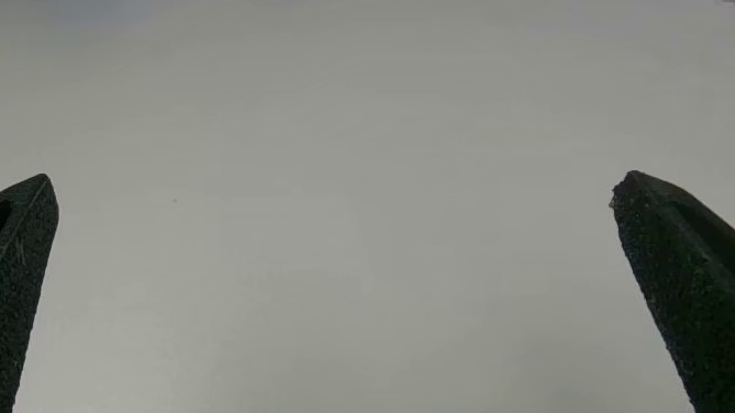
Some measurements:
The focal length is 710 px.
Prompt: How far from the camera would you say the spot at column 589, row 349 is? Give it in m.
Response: 0.262 meters

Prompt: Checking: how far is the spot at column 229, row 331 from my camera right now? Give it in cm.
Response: 26.3 centimeters

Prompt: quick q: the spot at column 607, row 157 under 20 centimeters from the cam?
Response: no

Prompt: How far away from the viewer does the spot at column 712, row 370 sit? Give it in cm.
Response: 9.7 centimeters

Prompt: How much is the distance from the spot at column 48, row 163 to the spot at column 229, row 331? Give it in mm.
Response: 147 millimeters

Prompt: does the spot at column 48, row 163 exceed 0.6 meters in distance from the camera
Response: no

